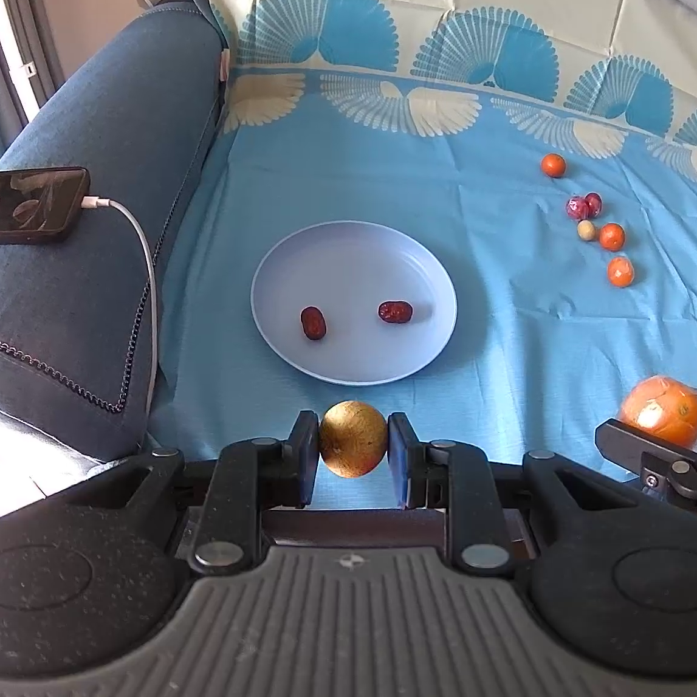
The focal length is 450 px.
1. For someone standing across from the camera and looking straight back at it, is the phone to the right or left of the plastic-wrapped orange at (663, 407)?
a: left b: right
b
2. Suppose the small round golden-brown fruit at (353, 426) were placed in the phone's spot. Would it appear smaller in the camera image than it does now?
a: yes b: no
a
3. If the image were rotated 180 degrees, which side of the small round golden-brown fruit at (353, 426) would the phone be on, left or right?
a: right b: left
a
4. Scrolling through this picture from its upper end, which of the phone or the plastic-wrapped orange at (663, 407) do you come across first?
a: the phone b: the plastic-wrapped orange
a
